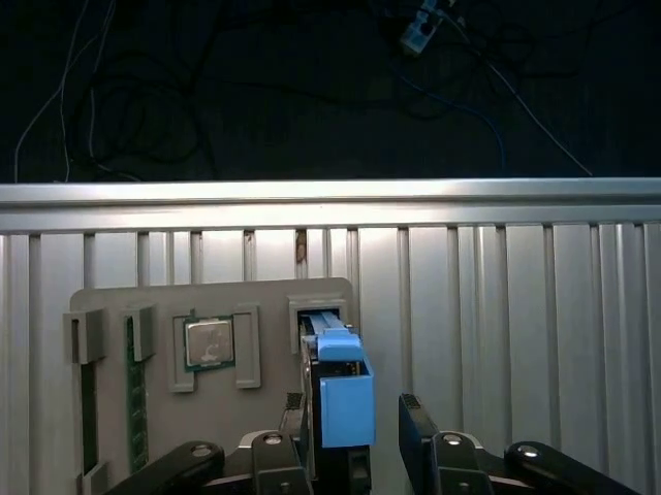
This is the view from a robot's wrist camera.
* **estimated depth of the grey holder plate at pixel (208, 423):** 0.298 m.
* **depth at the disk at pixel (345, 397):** 0.155 m.
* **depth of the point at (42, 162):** 1.128 m.
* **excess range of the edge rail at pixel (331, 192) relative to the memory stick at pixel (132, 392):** 0.042 m.
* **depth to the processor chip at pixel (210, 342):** 0.292 m.
